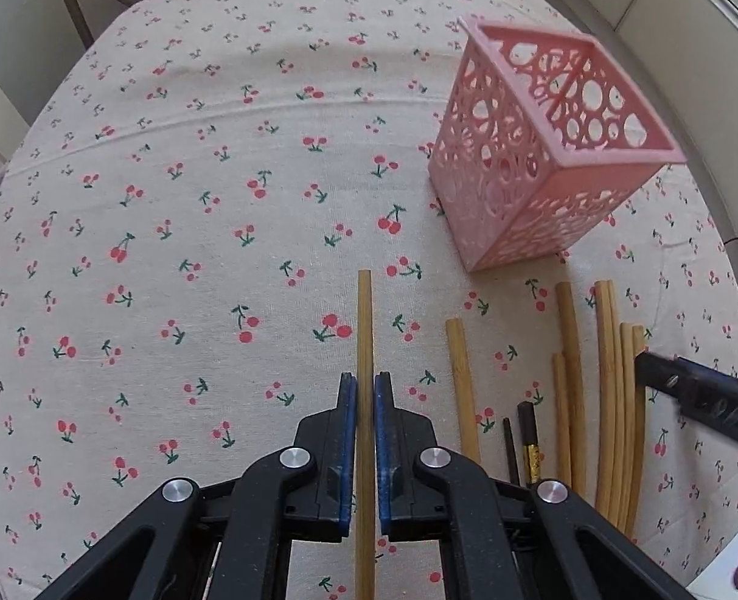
The pink perforated holder at 544,151 has a depth from the camera of 3.9 inches.
The range from the camera to the dark chopstick at 527,431 is 6.5 inches.
Measured point to point, the surface at 468,252 and the pink perforated holder at 544,151 are 3.3 inches apart.
The surface at 678,190 is at a depth of 9.2 inches.
The distance between the lens and the surface at 468,252 is 7.0 inches.
Relative to the camera, the cherry-print tablecloth at 185,200 sits at a depth of 7.4 inches.
